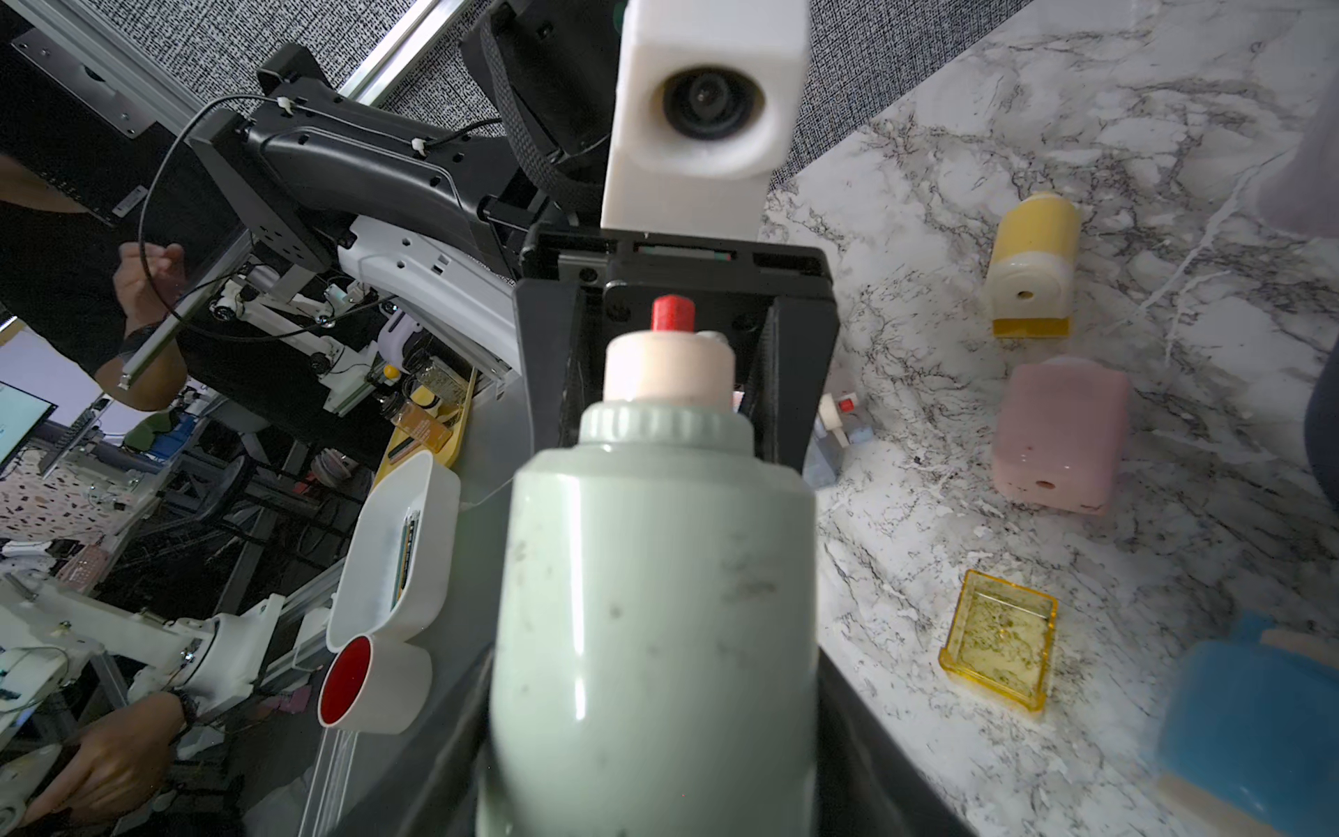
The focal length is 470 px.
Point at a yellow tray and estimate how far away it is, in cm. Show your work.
Position in the image: (999, 649)
Edges: (988, 690), (1022, 587)
Size in pixels = sqrt((1022 - 988)**2 + (690 - 587)**2) = 108 px
Physical size ~ 6.3 cm
Depth = focal length * physical size / size in pixels = 470 * 6.3 / 108 = 27.4 cm
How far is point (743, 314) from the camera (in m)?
0.15
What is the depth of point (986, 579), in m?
0.30
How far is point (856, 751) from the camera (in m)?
0.07
